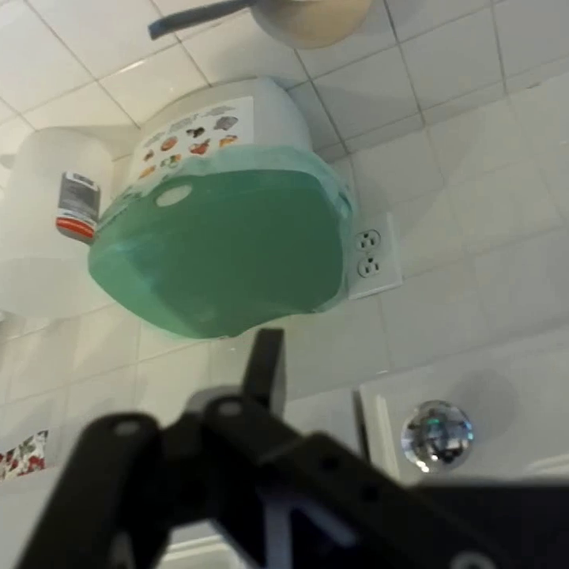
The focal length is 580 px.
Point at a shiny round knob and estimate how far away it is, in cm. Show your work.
Position in the image: (437, 437)
Edge pixels: (416, 466), (459, 408)
Size in the image = sqrt((459 - 416)^2 + (466 - 408)^2) = 72 px
Actual size: about 3.1 cm
Depth = focal length * actual size / size in the image = 580 * 3.1 / 72 = 25.0 cm
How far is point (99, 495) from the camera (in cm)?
9.0
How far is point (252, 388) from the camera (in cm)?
12.6
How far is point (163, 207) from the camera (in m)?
0.554
